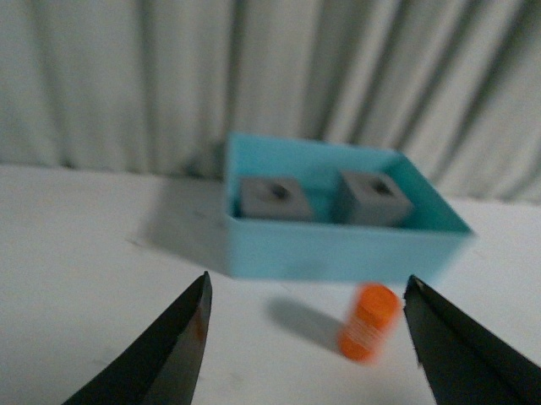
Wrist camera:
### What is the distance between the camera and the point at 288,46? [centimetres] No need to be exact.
about 48 centimetres

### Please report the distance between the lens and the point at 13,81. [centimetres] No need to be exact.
about 48 centimetres

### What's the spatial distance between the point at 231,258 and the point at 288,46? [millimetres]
about 308 millimetres

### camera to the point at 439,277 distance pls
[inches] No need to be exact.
about 18 inches

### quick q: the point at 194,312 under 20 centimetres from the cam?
yes

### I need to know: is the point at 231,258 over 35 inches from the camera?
no

